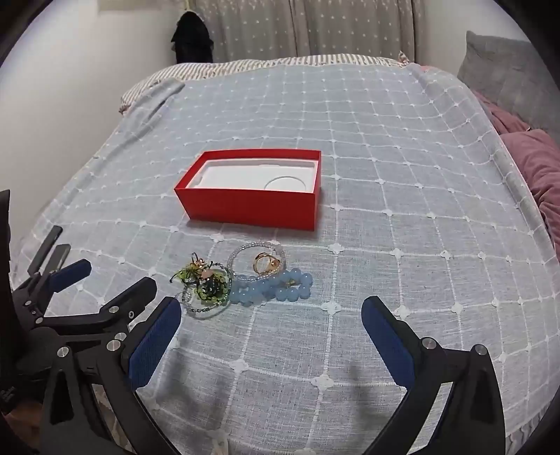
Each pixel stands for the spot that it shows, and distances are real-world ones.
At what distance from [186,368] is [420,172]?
0.46 m

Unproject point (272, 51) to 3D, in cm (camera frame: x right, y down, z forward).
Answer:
(-1.8, -200.9, 169.6)

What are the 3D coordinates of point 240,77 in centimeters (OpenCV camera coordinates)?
(-14.4, -68.2, 72.9)

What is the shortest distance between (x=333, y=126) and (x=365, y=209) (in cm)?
31.8

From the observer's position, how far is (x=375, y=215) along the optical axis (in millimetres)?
268

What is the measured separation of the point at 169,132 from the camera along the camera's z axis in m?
0.60

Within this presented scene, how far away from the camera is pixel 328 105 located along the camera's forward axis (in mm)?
566

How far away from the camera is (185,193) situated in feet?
0.86

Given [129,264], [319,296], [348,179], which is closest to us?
[319,296]

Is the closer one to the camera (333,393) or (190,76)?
(333,393)

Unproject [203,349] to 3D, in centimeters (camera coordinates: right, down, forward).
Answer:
(-6.7, 10.8, 17.8)

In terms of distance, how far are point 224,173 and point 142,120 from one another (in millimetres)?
721

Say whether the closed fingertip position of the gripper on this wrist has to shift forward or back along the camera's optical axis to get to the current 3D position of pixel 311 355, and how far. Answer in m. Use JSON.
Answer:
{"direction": "forward", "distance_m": 0.036}

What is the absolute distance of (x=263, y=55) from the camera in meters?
1.76

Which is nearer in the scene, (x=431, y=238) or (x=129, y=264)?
(x=431, y=238)

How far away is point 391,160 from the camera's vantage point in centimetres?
35.5

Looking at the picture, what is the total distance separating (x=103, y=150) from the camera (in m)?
0.62

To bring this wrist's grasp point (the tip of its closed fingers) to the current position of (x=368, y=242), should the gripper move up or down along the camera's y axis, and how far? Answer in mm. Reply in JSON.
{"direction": "up", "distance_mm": 30}

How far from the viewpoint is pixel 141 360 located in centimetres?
6.1

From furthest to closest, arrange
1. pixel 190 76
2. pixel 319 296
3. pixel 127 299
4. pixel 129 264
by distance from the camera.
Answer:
1. pixel 190 76
2. pixel 129 264
3. pixel 319 296
4. pixel 127 299

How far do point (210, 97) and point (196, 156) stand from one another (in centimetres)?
48.1

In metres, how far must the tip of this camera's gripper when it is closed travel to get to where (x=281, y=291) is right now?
0.09

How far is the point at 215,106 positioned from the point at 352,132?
526 millimetres

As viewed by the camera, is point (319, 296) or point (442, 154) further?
point (442, 154)

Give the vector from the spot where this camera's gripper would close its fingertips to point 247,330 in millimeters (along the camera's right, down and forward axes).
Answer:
(-26, 52, 59)

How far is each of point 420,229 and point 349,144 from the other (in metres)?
0.25

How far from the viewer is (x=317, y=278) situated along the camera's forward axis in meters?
0.22
